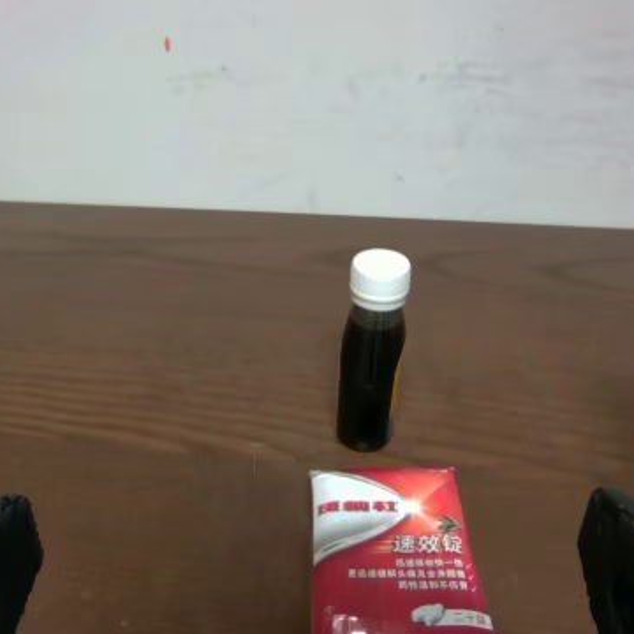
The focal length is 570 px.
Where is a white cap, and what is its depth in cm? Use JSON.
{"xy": [379, 277], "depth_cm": 27.7}
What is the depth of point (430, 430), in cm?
34.7
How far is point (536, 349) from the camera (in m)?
0.41
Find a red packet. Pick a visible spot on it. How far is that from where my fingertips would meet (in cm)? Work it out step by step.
Where the fingertips would meet: pixel (291, 520), depth ≈ 9.5 cm
Red packet: pixel (398, 546), depth ≈ 23.7 cm
Ahead = object depth - fingertip depth = 23.7 - 9.5 = 14.2 cm
Right of the fingertips ≈ 4.3 cm
Down from the fingertips ≈ 6.1 cm
Straight-line distance = sqrt(ahead^2 + right^2 + down^2) = sqrt(14.2^2 + 4.3^2 + 6.1^2) = 16.0 cm
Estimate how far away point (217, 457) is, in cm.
33.0
